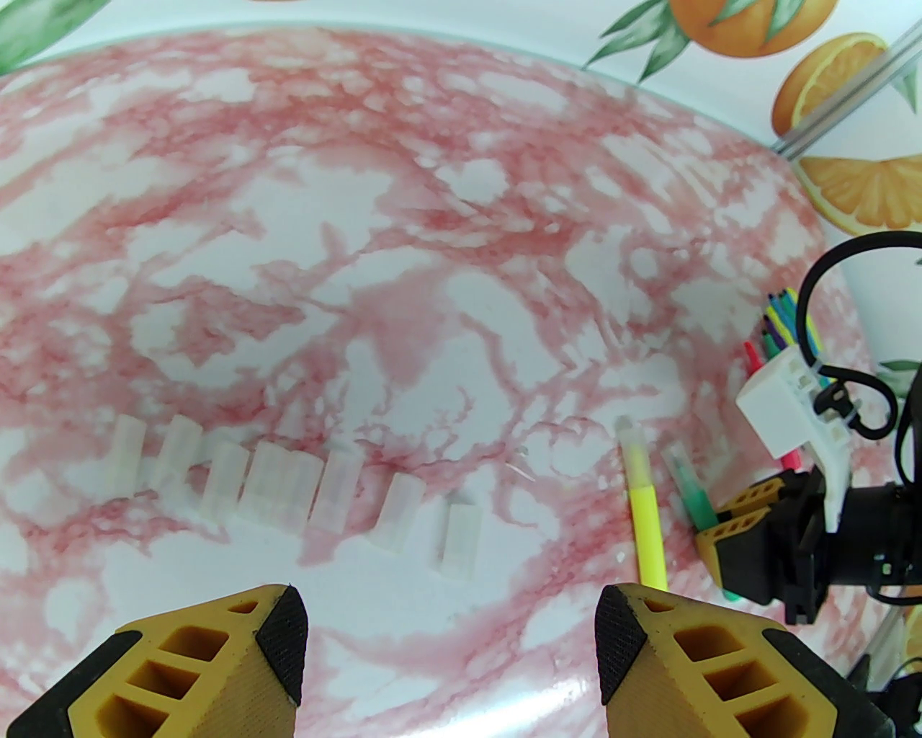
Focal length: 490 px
<question>Do we move right or left to line up with the yellow pen seen at column 642, row 493?</question>
<answer>That's right.</answer>
<question>What's the distance from my viewpoint to the pen cap seen at column 632, row 439?</question>
<answer>The depth is 26.9 cm.</answer>
<question>How far does the TCP still need to travel forward to reach the level of the yellow pen seen at column 642, row 493?</question>
<answer>Roughly 13.1 cm ahead of the tips.</answer>
<question>Which way, and how far, should the hand shift sideways to be centered on the pen cap seen at column 632, row 439?</question>
<answer>Roughly 11.9 cm right for the pen cap seen at column 632, row 439.</answer>
